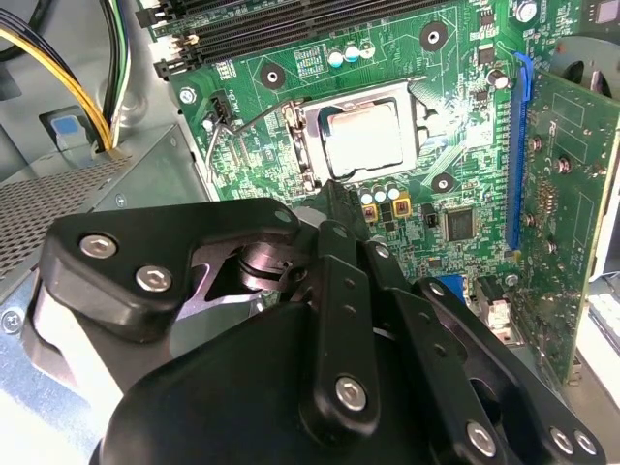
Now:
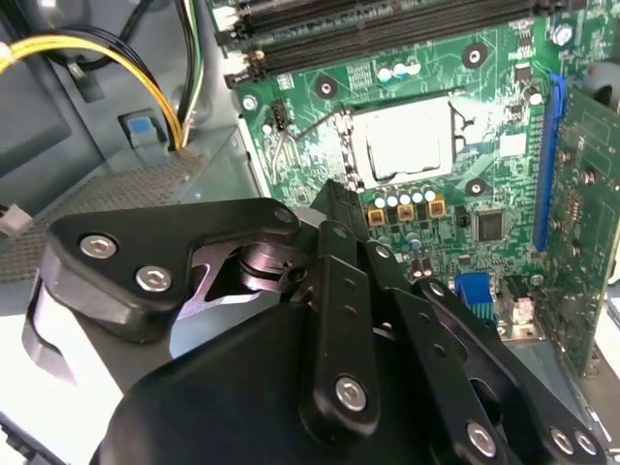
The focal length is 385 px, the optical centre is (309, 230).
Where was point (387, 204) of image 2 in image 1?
hidden
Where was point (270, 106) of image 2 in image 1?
[211, 98]
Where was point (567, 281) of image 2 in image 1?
[543, 281]
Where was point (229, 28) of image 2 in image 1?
[153, 6]
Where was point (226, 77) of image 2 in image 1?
[156, 65]
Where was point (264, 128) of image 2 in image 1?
[205, 123]
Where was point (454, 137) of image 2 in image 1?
[417, 128]
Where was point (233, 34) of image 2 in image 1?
[160, 13]
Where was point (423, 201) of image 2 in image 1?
[387, 199]
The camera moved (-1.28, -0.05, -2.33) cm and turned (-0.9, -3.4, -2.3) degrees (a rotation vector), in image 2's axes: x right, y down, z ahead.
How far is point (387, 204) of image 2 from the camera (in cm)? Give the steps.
In image 1: hidden, so can't triangulate
Estimated depth ≈ 24.0 cm
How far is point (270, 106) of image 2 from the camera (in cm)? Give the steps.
In image 1: (211, 98)
Lens distortion: small
With the camera's turn undone = (211, 98) rotated by (0.9, 3.4, 2.3) degrees = (240, 90)
Parallax in x = 240 - 270 = -30 px
Pixels from centre = 240 - 309 = -69 px
Depth = (focal length × move right - pixels from centre × move ahead) / parallax = (385 × (-1.28) - (-69) × (-2.33)) / (-30) = (-492.8 - 160.77) / (-30) = -653.57 / (-30) = 21.8 cm
